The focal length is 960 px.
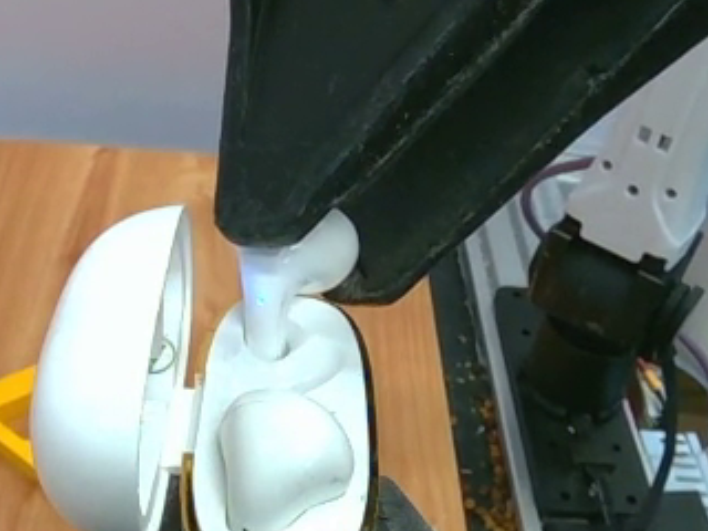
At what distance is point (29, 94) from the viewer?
821mm

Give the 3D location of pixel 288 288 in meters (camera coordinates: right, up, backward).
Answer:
(-0.009, -0.003, -0.125)

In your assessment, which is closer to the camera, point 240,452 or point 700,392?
point 240,452

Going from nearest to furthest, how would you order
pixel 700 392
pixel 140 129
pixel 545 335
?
pixel 545 335 < pixel 700 392 < pixel 140 129

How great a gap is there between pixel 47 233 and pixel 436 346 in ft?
0.964

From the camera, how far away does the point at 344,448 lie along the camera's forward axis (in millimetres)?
107

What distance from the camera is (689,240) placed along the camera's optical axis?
51.3 cm

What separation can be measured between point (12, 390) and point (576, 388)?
34.4 centimetres

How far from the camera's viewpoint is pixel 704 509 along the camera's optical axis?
1.886 ft

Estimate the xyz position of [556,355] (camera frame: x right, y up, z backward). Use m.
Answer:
(0.124, -0.056, -0.596)

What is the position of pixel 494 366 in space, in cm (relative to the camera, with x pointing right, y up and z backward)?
(9.4, -6.9, -65.2)

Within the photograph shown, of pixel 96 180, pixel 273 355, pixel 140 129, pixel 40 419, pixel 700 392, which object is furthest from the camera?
pixel 140 129

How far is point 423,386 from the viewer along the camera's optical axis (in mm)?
629

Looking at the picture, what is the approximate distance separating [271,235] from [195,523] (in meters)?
0.038

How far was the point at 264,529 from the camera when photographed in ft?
0.329

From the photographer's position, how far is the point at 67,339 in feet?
0.331

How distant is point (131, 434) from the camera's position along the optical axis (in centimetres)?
9.5

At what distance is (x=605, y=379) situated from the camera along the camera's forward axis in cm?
59.4

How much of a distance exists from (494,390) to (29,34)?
1.552 feet

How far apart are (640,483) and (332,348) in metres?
0.502

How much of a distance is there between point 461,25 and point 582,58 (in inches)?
1.07

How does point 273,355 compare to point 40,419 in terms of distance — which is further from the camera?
point 273,355

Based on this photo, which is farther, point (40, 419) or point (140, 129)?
point (140, 129)
